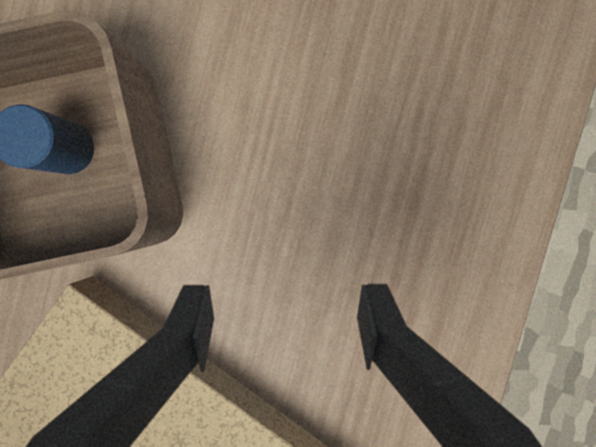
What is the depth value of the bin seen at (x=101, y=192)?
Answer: Somewhere near 25.5 cm.
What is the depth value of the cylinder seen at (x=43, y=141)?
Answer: Somewhere near 20.9 cm.
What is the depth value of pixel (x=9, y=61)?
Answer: Somewhere near 22.2 cm.
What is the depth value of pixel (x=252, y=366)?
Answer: Somewhere near 26.3 cm.
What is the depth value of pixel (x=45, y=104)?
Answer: Somewhere near 25.3 cm.
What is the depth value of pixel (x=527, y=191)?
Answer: Somewhere near 25.8 cm.
